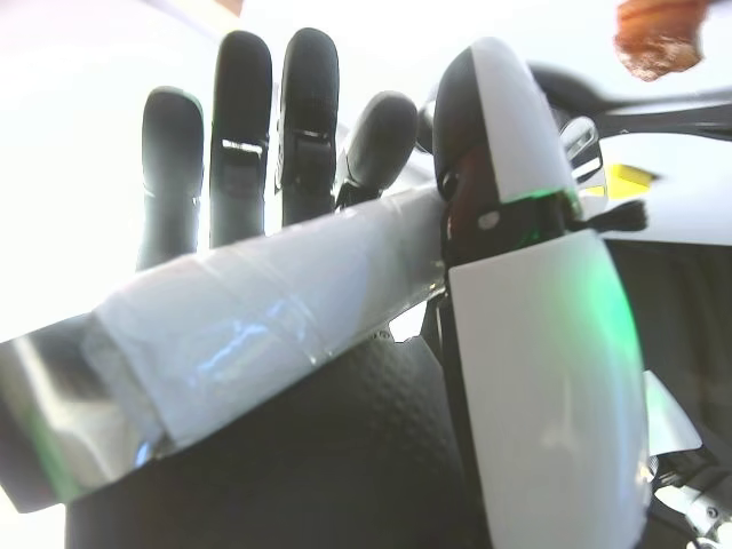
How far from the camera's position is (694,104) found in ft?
0.776

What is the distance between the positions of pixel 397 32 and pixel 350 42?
0.044m

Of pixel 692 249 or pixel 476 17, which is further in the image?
pixel 692 249

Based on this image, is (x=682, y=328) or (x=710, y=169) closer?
(x=710, y=169)

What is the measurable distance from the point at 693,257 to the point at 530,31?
0.674m

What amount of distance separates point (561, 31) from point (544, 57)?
0.088 ft

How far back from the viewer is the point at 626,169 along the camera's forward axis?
1.192ft

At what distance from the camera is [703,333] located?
25.65 inches

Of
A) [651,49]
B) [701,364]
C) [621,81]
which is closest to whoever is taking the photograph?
[651,49]

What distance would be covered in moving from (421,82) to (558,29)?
0.123m

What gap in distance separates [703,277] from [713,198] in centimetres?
39.4

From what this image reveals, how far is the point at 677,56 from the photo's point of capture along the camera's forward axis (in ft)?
0.558

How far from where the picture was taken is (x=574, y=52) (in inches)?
9.03

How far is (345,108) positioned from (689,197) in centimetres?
39.2

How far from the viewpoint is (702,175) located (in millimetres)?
334

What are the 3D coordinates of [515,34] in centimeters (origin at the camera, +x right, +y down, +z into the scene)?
(9.7, -17.1, 23.1)

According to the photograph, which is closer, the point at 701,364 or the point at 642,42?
the point at 642,42

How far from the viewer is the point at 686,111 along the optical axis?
0.234m

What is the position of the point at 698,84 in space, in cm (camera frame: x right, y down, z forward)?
(21.4, -13.7, 22.0)

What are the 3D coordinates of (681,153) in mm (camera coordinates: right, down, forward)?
(281, -126, 310)

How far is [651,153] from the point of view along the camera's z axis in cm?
32.3

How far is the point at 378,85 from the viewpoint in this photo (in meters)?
0.332

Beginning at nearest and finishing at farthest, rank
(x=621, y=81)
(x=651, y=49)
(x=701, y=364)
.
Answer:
1. (x=651, y=49)
2. (x=621, y=81)
3. (x=701, y=364)
